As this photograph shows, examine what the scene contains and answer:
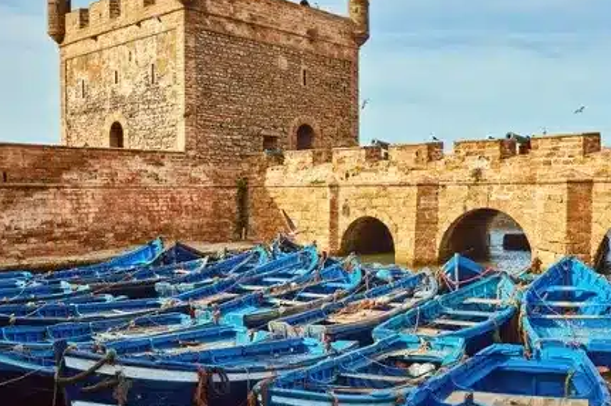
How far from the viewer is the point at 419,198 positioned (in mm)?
21970

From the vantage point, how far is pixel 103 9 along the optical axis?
28825 millimetres

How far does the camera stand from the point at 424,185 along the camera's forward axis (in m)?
22.0

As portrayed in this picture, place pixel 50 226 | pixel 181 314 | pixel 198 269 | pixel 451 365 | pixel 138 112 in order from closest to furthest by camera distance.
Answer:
pixel 451 365 → pixel 181 314 → pixel 198 269 → pixel 50 226 → pixel 138 112

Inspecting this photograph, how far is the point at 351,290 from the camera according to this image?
1328 cm

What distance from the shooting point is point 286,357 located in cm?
877

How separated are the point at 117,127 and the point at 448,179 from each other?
45.4ft

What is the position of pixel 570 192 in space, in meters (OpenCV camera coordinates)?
(6.98, -0.28, 18.39)

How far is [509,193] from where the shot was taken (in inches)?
797

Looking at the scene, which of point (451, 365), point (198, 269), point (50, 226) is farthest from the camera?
point (50, 226)

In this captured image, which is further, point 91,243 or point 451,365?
point 91,243

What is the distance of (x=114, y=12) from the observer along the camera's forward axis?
28497mm

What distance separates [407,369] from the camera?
840 centimetres

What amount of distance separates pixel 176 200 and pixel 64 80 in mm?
9239

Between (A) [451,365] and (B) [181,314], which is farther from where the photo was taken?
(B) [181,314]

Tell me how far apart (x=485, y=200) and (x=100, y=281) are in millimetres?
11068

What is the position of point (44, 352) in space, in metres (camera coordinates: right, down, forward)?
(-3.08, 1.80, 8.99)

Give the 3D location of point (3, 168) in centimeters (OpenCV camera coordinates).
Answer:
(-872, -100, 2228)

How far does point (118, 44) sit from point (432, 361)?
23.0m

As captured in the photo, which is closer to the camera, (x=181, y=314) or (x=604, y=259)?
(x=181, y=314)

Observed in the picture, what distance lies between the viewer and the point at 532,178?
19.7 metres

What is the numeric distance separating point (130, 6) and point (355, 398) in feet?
77.7

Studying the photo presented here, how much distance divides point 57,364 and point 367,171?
17.1m
